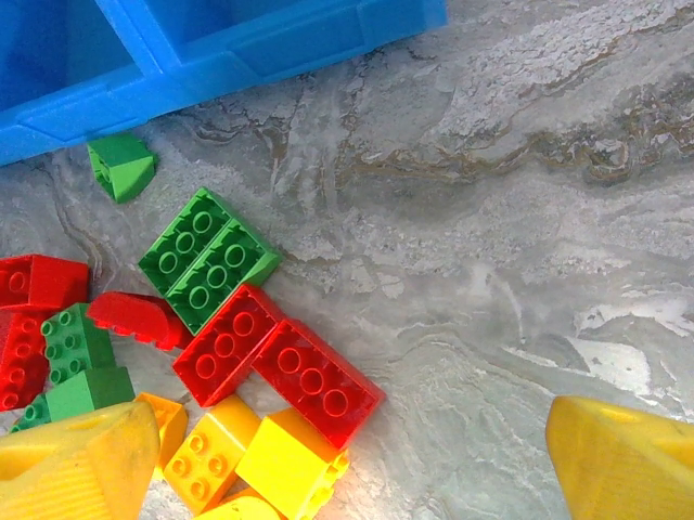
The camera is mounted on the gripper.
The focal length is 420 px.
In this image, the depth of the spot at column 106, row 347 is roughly 0.275 meters.
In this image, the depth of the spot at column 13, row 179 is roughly 0.339 meters.
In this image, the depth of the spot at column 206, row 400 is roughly 0.229 meters.
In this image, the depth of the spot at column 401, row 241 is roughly 0.232 meters.
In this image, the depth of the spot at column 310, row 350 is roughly 0.217 meters.
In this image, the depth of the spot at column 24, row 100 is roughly 0.299 meters.
